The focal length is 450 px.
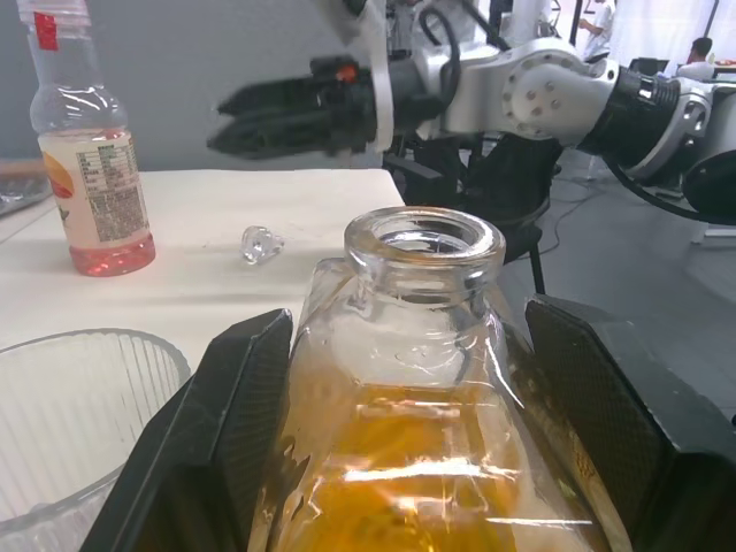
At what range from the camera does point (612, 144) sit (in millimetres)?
296

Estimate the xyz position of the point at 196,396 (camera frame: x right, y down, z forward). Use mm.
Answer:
(-24, 17, 63)

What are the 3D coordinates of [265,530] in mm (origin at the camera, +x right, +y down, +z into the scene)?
(-15, 37, 65)

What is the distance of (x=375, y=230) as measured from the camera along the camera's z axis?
95mm

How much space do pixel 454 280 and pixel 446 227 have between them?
2.1 cm

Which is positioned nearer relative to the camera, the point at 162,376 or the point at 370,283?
the point at 370,283

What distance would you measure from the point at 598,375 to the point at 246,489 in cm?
5.4

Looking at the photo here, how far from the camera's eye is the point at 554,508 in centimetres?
6.3

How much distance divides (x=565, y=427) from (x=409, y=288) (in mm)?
35

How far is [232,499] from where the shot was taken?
0.059 metres

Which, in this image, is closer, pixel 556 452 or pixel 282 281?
pixel 556 452

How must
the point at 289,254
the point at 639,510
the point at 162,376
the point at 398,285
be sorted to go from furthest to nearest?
the point at 289,254 > the point at 162,376 > the point at 398,285 > the point at 639,510

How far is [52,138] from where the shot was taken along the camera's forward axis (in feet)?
1.016

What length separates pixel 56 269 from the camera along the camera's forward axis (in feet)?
1.163

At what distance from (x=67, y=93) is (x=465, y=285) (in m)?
0.344

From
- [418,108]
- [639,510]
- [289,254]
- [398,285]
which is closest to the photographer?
[639,510]

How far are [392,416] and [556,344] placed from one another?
0.032m

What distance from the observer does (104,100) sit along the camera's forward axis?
1.079 ft

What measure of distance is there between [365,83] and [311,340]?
0.233m

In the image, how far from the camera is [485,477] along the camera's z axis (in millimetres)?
66

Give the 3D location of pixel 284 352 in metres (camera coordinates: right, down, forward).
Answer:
(-0.016, 0.015, 0.087)

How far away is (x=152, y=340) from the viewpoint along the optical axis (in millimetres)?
137
